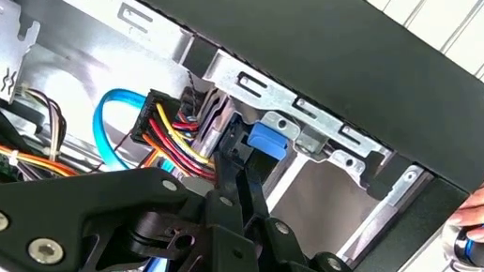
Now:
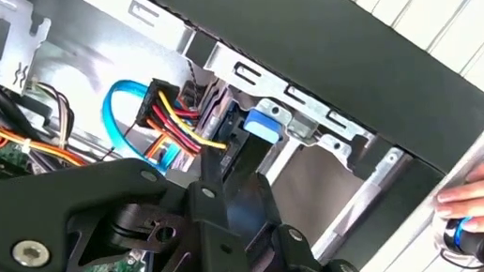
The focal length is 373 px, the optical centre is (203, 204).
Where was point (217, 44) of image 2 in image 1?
[218, 52]
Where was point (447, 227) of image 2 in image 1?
[458, 238]
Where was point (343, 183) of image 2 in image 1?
[356, 202]
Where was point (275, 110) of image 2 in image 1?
[282, 123]
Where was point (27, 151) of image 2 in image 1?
[15, 163]
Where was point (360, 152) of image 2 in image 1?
[375, 169]
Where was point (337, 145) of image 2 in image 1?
[349, 162]
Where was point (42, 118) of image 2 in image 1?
[34, 125]
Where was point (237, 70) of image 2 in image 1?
[241, 81]
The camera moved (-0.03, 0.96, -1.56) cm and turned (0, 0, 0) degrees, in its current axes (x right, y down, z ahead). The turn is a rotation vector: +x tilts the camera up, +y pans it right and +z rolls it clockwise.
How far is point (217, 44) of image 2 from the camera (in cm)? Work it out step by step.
Match in image 1: (218, 52)
Lens distortion: small
Corrected for the turn = (218, 52) rotated by (0, 0, 0) degrees = (218, 52)
Shift in y = 52 - 44 = 8 px, too small to triangulate
Depth ≈ 14.7 cm
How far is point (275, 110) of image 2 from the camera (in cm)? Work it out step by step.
Match in image 1: (282, 123)
Lens distortion: small
Corrected for the turn = (282, 123) rotated by (0, 0, 0) degrees = (282, 123)
Shift in y = 123 - 110 = 13 px
Pixels from centre = 123 - 204 = -81 px
Depth = (focal length * move down - pixels from centre * move ahead) / shift = (373 * 0.96 - (-81) * (-1.56)) / 13 = (358.08 - 126.36) / 13 = 231.72 / 13 = 17.8 cm
